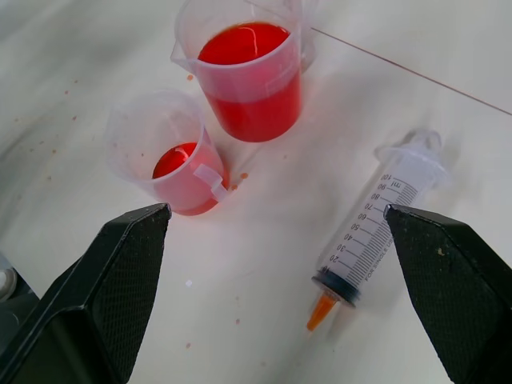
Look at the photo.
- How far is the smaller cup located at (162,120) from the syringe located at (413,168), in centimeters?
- 20.4 cm
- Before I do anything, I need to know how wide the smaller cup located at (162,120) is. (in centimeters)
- 7.1 cm
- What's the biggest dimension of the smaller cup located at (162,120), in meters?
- 0.103 m
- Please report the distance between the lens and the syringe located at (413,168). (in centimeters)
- 24.7 cm
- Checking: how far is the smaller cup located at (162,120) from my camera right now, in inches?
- 10.2 in
